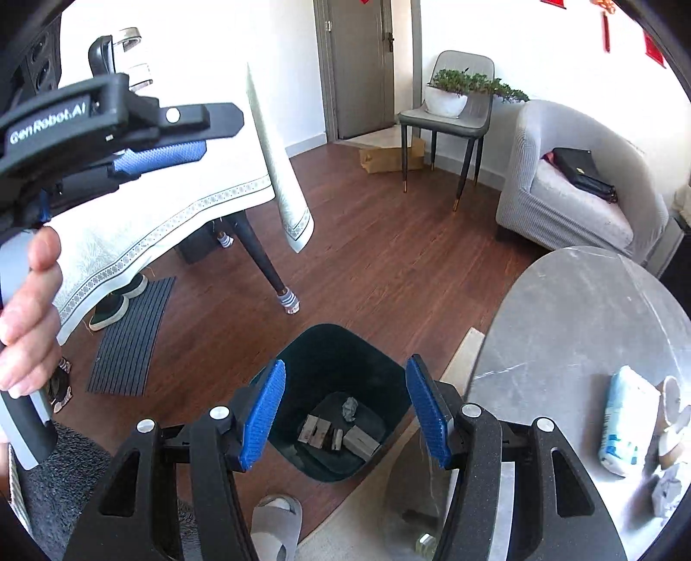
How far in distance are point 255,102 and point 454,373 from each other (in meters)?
0.777

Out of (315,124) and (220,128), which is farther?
(315,124)

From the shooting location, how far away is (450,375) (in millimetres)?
655

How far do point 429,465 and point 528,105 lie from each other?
129.4 centimetres

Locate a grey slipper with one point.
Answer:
(277, 518)

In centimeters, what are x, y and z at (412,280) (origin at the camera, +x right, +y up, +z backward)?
(23.5, 3.7, -90.2)

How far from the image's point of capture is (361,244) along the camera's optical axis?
1050 mm

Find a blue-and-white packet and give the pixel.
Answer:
(626, 423)

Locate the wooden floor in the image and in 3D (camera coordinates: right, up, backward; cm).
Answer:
(389, 259), at (16.6, 11.8, -98.2)

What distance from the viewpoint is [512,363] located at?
14.1 centimetres

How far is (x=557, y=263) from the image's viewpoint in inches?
7.78

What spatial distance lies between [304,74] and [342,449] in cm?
225.0

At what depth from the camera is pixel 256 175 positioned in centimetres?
42.1

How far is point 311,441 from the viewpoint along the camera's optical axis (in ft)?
1.813

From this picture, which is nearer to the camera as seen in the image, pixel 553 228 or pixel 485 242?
pixel 553 228

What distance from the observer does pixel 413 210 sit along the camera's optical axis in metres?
1.206

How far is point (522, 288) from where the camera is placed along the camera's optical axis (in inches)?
7.15

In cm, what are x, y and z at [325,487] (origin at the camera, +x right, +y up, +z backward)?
(-4.5, -45.5, -48.8)

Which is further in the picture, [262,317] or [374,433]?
[262,317]

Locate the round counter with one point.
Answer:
(583, 324)

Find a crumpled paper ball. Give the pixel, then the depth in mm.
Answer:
[351, 408], 580 mm

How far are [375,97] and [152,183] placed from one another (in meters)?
2.450
